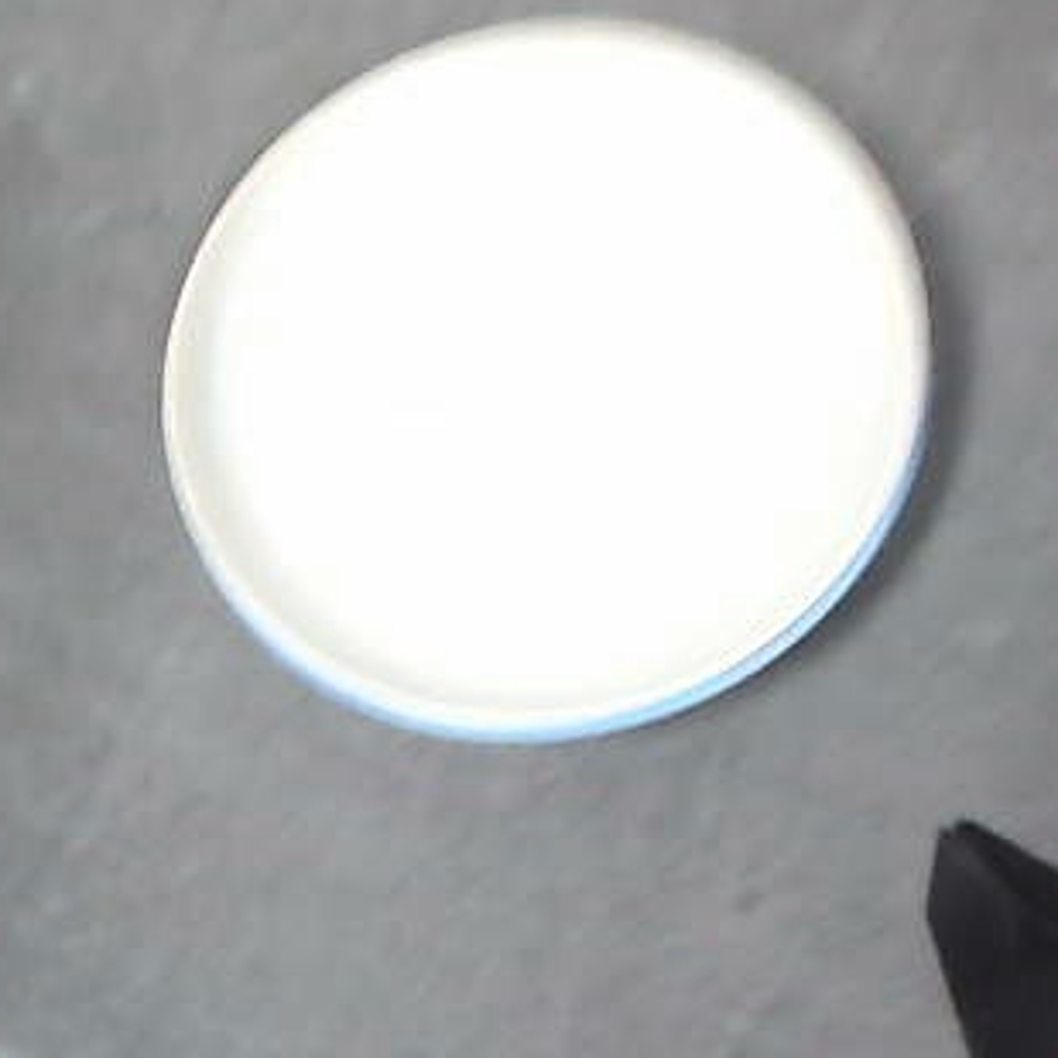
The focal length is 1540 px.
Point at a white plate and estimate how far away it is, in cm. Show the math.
Position in the image: (546, 392)
Opposite edges: (166, 380), (926, 380)
Size in pixels = 926 - 166 = 760 px
Actual size ≈ 20.8 cm
Distance = focal length × actual size / size in pixels = 1540 × 20.8 / 760 = 42.1 cm
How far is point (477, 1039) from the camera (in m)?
0.376
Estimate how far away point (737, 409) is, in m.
0.422
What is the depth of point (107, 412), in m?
0.475
